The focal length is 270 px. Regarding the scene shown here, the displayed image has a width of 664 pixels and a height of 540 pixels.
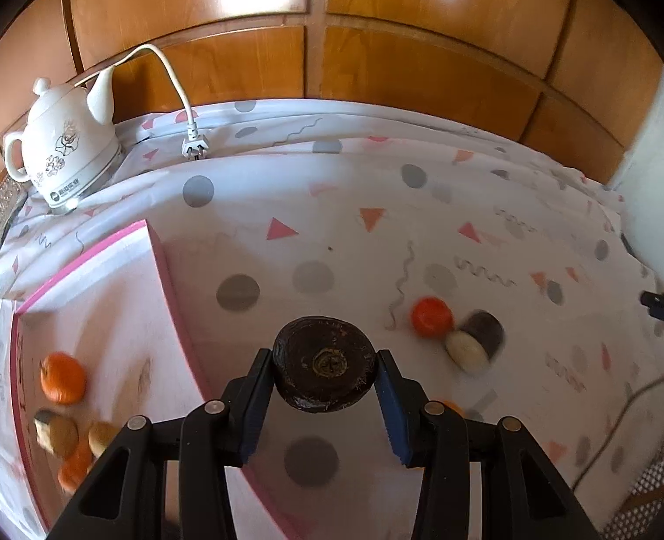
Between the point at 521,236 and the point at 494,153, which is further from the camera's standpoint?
the point at 494,153

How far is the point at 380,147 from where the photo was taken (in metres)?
0.264

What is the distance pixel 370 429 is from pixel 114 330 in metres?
0.193

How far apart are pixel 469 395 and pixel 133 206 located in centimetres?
32.7

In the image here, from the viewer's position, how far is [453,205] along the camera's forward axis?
0.267 meters

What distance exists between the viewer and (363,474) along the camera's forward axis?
0.121 metres

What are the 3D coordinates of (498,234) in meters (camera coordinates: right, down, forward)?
(0.182, -0.042, 0.254)

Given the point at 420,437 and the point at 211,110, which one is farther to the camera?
the point at 211,110

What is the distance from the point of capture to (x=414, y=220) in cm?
24.6

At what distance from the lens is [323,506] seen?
0.107 meters

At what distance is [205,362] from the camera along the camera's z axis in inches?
5.83

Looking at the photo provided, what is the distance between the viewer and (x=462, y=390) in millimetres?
156

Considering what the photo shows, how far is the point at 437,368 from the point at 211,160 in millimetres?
263

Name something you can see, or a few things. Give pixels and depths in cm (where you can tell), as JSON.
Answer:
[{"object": "dark brown round fruit", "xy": [323, 374], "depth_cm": 9.9}, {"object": "white ceramic kettle", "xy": [69, 151]}, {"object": "pink-edged tray", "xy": [159, 262], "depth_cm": 16.1}]

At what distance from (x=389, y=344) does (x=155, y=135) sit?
16.53 inches

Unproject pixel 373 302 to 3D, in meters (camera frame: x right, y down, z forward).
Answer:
(0.030, 0.023, 0.190)

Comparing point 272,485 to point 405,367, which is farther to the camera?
point 405,367

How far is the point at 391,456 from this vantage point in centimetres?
12.9
